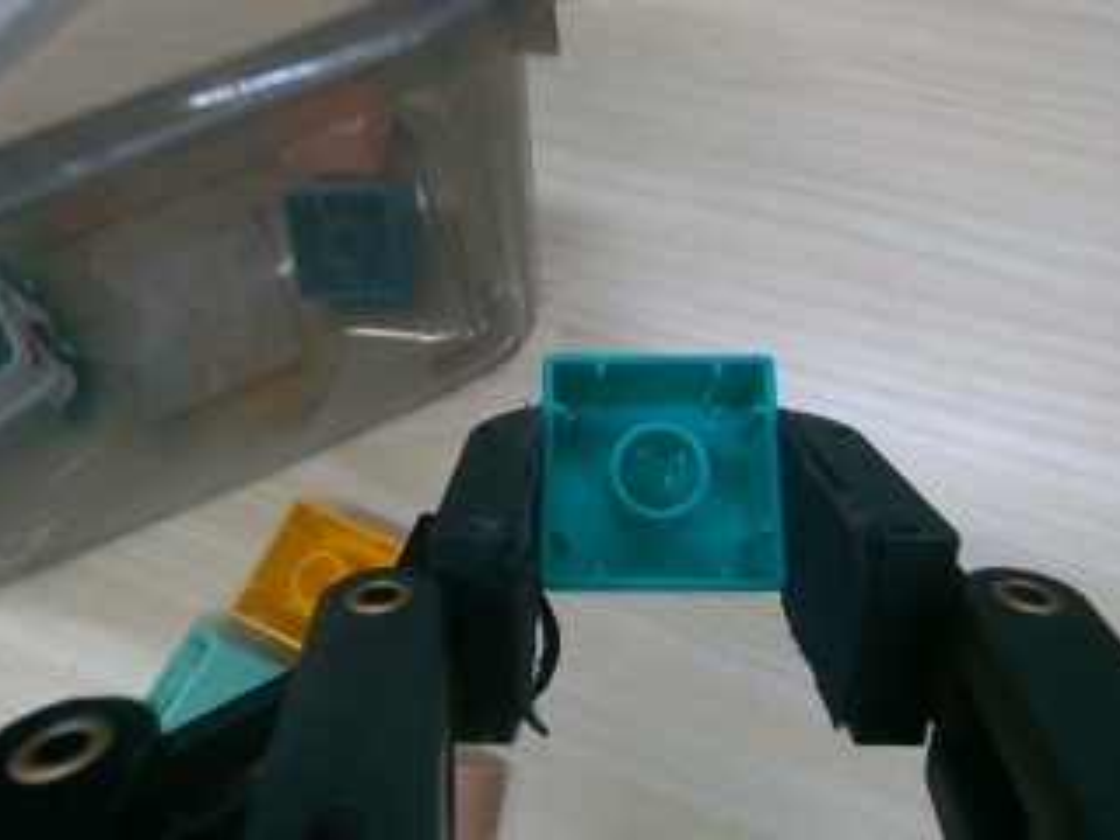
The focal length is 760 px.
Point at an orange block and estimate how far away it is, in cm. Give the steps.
Position in the image: (323, 547)
Edge pixels: (278, 638), (350, 523)
Size in pixels = √((350 - 278)² + (638 - 523)²) = 136 px
True size ≈ 3.1 cm
Distance = focal length × true size / size in pixels = 760 × 3.1 / 136 = 17.3 cm
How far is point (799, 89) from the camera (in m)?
0.263
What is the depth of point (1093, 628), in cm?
6.5
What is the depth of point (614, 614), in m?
0.196
